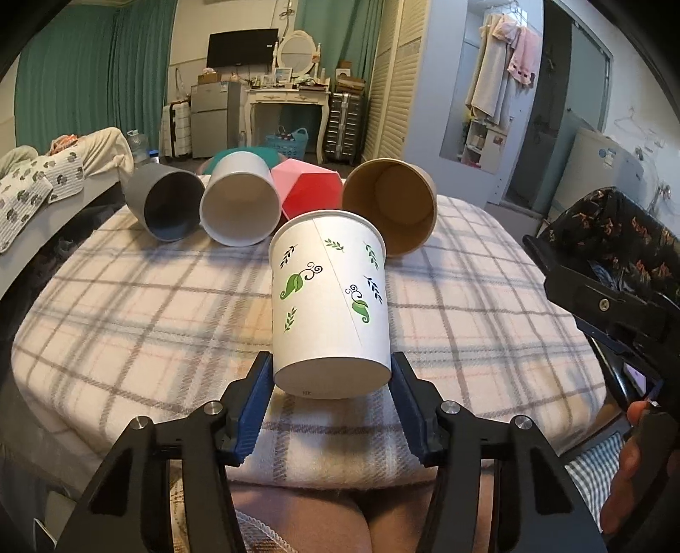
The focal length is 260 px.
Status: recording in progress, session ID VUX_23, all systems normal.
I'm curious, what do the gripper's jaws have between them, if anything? The gripper has a white paper cup with a green leaf pattern between its jaws.
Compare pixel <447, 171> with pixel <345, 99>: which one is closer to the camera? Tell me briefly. It looks like pixel <447, 171> is nearer.
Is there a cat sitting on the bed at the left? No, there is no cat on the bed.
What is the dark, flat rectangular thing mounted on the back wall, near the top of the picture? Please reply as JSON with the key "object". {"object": "television"}
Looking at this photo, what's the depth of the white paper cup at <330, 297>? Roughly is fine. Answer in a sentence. The camera is 104 millimetres from the white paper cup at <330, 297>.
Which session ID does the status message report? Session ID VUX_23
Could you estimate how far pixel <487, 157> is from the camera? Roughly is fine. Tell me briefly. 1160 millimetres or so.
